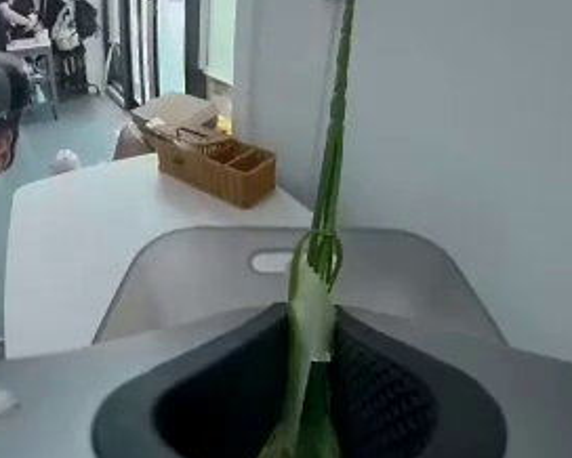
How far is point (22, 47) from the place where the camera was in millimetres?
2273

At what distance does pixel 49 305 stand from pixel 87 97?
4.01 metres

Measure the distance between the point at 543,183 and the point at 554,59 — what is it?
0.20 m

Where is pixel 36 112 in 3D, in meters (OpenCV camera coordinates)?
(-2.713, -1.104, 2.817)

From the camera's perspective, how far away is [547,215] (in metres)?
0.43

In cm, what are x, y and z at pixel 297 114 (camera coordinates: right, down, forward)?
(2.8, -29.8, 79.2)

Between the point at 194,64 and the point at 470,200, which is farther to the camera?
the point at 194,64

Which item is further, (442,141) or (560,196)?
(442,141)

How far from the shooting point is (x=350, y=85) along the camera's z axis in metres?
0.63

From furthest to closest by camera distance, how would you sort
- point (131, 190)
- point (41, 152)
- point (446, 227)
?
point (41, 152) > point (131, 190) > point (446, 227)

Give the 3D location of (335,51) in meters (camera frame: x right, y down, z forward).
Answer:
(0.107, -0.390, 0.623)

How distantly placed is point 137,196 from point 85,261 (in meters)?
0.21

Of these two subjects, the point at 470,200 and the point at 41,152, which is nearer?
the point at 470,200

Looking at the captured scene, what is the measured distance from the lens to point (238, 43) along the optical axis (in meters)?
0.83

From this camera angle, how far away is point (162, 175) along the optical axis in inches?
30.60

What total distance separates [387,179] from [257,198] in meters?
0.29

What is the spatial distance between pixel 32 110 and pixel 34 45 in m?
0.70

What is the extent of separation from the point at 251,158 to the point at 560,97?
0.62 meters

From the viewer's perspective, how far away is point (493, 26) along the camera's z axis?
14.61 inches

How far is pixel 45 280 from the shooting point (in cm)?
48.9

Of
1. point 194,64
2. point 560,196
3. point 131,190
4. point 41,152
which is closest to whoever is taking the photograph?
point 560,196

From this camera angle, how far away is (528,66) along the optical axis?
14.19 inches

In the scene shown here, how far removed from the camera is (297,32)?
678mm
